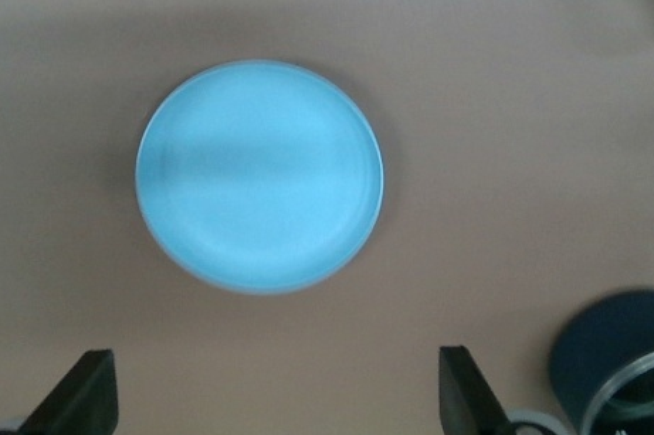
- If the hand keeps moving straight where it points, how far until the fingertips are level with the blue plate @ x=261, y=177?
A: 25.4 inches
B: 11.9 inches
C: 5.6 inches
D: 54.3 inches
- B
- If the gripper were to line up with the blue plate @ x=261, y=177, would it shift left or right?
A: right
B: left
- B
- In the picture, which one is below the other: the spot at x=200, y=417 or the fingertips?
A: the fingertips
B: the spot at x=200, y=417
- B
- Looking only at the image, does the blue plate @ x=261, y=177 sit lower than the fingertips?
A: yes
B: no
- B
